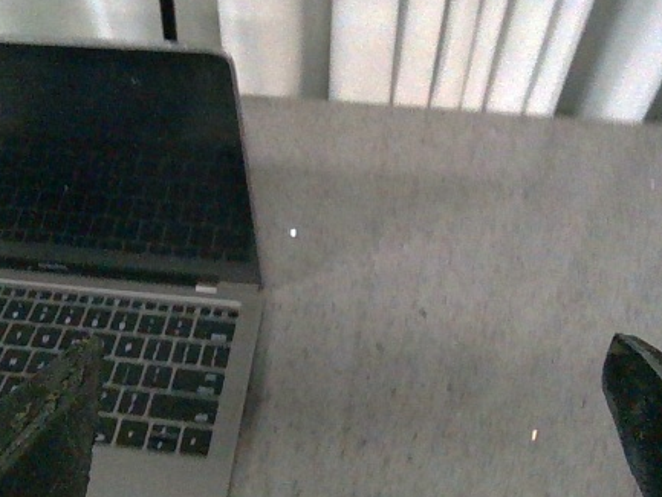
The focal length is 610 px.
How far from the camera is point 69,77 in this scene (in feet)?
0.883

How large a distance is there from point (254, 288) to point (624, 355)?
34.3 centimetres

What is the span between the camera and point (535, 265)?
0.459m

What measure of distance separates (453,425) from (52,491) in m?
0.322

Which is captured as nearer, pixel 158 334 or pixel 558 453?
pixel 558 453

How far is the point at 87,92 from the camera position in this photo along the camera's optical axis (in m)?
0.278

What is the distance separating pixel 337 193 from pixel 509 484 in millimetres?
251

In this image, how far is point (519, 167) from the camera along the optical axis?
530mm

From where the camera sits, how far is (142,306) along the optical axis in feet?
1.361

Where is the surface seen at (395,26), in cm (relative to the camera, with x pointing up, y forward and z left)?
(19.0, 51.6, -5.5)

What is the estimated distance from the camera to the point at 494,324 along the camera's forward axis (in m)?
0.423

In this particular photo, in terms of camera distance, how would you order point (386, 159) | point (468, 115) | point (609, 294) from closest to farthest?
point (609, 294)
point (386, 159)
point (468, 115)

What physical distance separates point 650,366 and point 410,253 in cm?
36.9

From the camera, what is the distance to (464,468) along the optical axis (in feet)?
1.174

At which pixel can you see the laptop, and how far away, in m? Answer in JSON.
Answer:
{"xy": [34, 242], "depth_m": 0.402}

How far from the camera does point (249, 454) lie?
0.357 meters

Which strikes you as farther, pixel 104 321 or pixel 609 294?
pixel 609 294

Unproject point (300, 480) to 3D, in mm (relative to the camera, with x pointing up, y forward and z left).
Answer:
(-131, 349, 18)
